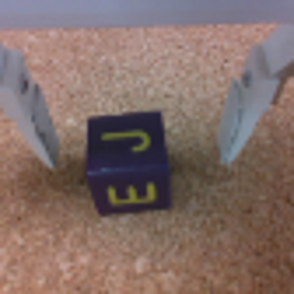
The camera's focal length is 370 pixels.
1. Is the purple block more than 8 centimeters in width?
no
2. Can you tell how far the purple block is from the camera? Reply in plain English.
Close to 15.2 centimeters.
